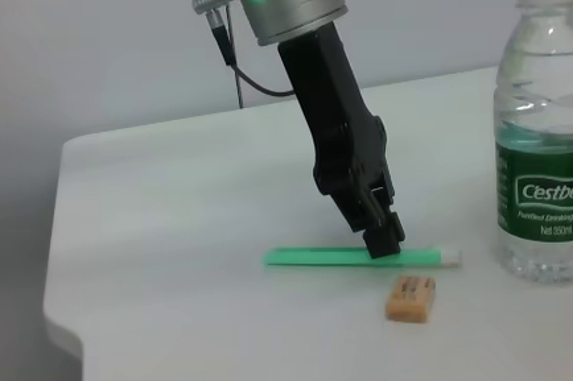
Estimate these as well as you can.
- Could a parallel gripper set to 13 mm close around the eraser? (Y/N)
- N.
- Of the knife and the bottle, which has the smaller depth? Reply in plain English.
- Pretty sure it's the bottle.
